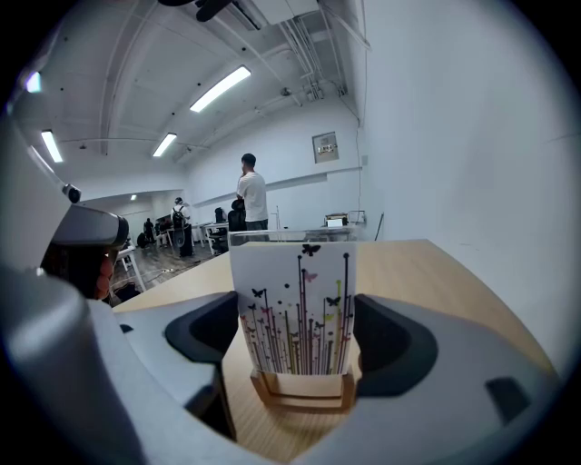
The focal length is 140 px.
Q: Where along the depth axis is point column 201, row 180, counting from the camera? Report lengths in feet. Reply in plain English.
A: Depth: 12.1 feet.
Q: Where along the depth axis is point column 309, row 147, counting from the camera? Report lengths in feet. Reply in plain English.
A: It's 7.7 feet away.
Q: Give me the range from the camera to point column 213, row 129. Report lengths in feet. Reply in plain English.
A: I'd say 8.7 feet.
Q: depth from camera for point column 221, row 142
Report lengths in feet. Reply in plain English.
A: Approximately 9.9 feet.
